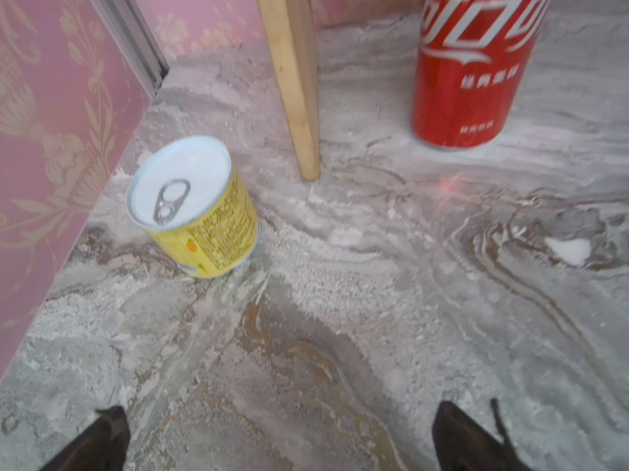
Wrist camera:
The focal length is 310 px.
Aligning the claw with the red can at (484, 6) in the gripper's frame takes 10.4 cm right and 11.7 cm up.
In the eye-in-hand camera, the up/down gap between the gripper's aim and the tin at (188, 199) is 2.2 cm up.
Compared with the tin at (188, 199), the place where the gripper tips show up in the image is lower.
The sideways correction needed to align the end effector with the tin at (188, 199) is 5.9 cm left.
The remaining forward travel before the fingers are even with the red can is 13.2 cm.
